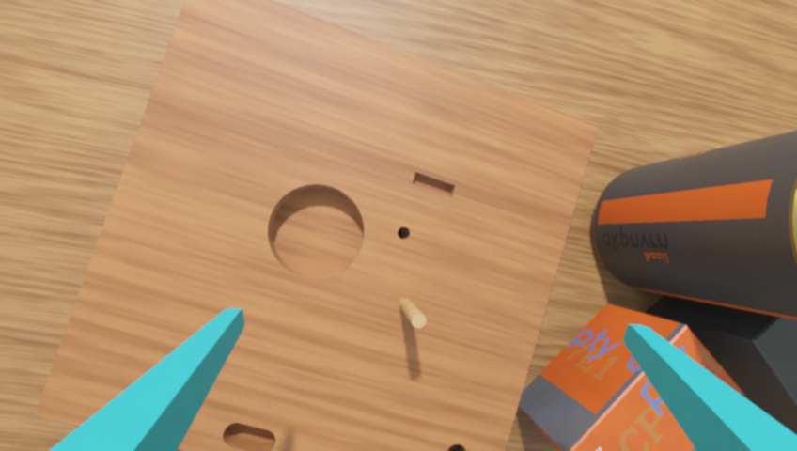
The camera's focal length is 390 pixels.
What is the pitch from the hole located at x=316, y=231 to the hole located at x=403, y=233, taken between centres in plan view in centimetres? 4
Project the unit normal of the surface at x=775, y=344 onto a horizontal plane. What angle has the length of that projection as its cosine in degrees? 90
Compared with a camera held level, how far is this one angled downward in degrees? 82
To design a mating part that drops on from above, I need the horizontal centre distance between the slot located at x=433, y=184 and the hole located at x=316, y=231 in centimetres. 6
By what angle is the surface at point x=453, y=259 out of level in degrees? 0
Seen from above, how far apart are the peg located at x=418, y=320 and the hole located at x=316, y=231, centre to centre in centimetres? 5
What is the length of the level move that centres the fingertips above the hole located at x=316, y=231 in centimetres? 5
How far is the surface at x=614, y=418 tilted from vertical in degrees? 90
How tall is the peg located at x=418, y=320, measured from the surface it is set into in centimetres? 4
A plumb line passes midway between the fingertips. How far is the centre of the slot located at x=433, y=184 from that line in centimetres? 5
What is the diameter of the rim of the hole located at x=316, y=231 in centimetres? 4
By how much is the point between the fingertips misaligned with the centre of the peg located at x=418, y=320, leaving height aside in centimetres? 1
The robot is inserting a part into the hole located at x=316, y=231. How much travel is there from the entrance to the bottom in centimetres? 1
